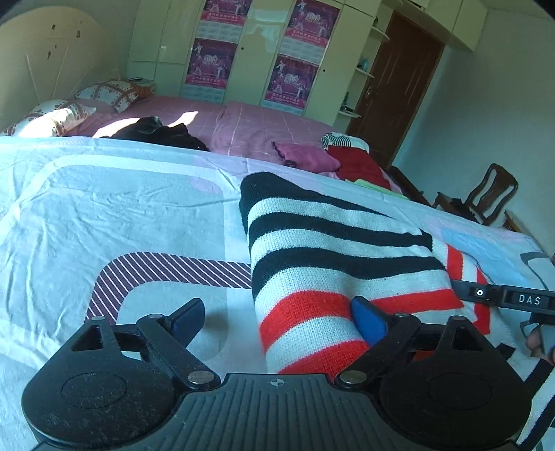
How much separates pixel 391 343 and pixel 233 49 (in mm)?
2384

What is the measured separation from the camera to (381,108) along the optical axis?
8.713 feet

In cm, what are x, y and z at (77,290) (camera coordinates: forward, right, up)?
(13.3, -13.5, -3.3)

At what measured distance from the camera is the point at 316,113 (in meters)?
2.235

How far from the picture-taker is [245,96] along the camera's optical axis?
2032 mm

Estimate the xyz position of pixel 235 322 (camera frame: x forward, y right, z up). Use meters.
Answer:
(0.159, -0.028, -0.051)

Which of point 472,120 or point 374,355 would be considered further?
point 472,120

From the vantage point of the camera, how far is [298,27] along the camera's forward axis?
65.00 inches

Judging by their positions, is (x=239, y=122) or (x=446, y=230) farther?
(x=239, y=122)

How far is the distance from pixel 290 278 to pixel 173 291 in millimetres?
80

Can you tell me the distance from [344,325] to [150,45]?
99.01 inches

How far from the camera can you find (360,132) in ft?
9.349

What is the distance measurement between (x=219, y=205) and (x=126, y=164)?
133 mm

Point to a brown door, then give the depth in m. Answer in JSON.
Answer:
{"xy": [392, 90], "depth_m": 2.509}

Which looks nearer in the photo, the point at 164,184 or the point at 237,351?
the point at 237,351

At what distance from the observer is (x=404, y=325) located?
0.288 ft

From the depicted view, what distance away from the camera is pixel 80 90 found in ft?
3.407

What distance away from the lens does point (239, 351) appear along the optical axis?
0.144 m
